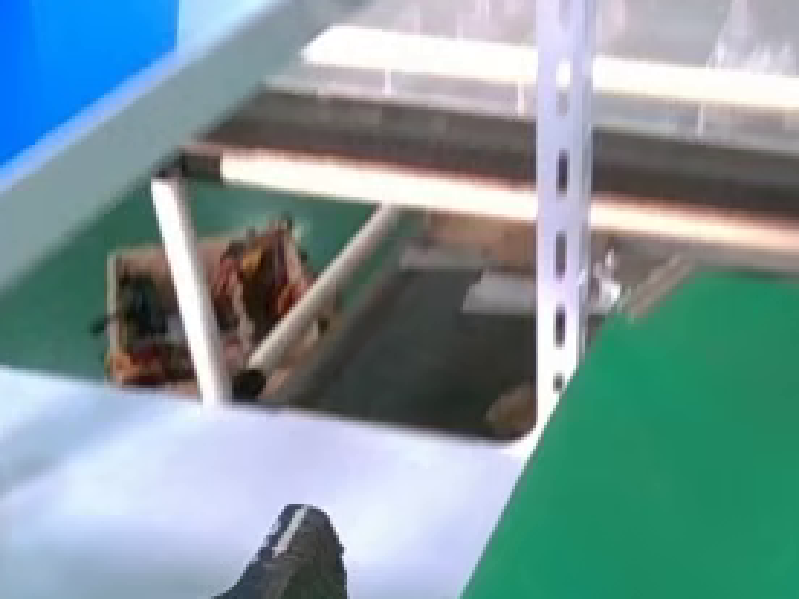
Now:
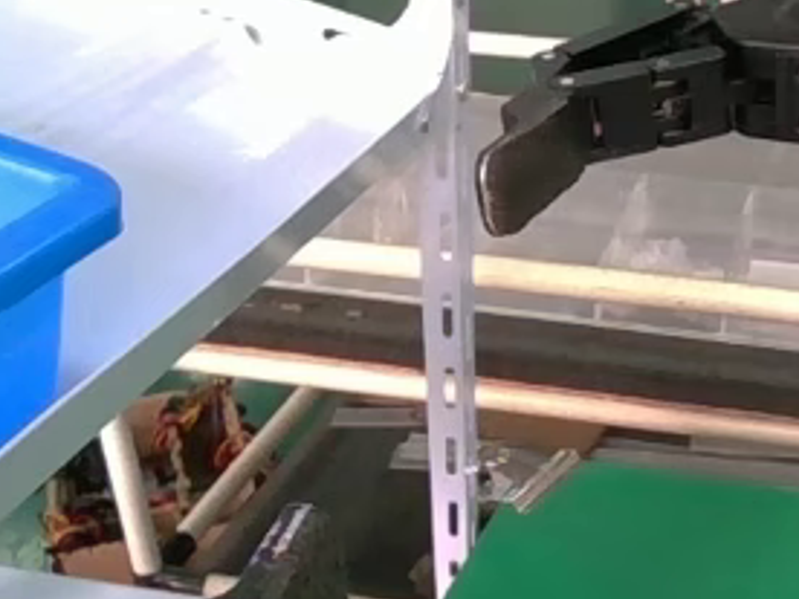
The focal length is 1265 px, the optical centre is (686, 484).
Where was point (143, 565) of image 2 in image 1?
[215, 398]
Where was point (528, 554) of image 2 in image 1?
[640, 367]
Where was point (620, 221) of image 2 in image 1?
[722, 29]
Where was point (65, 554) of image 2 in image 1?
[131, 388]
